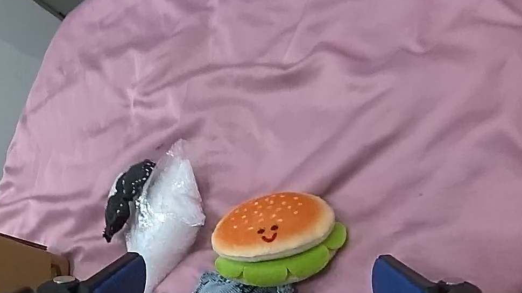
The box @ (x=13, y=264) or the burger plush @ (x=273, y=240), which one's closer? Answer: The burger plush
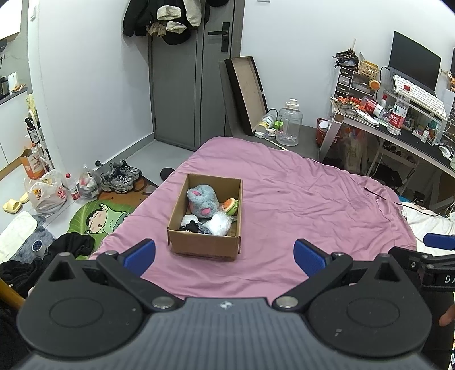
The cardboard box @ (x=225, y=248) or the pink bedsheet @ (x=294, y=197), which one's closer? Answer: The cardboard box
